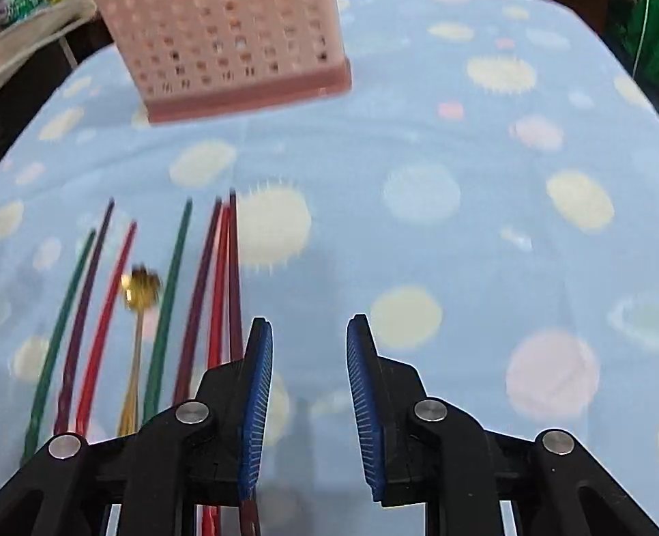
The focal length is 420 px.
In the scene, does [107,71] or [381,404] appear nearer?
[381,404]

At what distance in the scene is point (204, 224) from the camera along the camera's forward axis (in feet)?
0.857

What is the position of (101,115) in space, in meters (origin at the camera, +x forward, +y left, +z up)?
(0.373, 0.237, 0.155)

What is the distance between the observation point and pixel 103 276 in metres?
0.250

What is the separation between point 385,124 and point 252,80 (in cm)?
11.2

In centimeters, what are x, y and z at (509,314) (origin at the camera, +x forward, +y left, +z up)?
(19.7, -9.0, -2.4)

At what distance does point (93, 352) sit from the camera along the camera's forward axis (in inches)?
8.62

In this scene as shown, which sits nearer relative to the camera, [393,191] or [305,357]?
[305,357]

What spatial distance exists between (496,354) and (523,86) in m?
0.230

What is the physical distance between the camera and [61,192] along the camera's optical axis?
0.311 metres

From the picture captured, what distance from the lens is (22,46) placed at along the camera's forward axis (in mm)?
426

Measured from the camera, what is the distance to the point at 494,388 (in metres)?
0.179

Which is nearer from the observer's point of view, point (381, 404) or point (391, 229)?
point (381, 404)

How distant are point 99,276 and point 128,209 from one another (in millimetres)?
58

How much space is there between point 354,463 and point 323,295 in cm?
8.8

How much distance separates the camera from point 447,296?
0.685 feet

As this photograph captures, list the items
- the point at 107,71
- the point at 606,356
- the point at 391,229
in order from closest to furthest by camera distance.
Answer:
the point at 606,356, the point at 391,229, the point at 107,71

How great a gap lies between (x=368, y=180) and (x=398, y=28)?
8.88 inches

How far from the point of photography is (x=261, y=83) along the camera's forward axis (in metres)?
0.308

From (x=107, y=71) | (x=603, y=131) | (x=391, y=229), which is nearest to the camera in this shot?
(x=391, y=229)

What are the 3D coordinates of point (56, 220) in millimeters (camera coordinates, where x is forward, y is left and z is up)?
(290, 220, 34)

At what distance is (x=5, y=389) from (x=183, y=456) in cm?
24.1

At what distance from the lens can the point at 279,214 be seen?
0.840ft
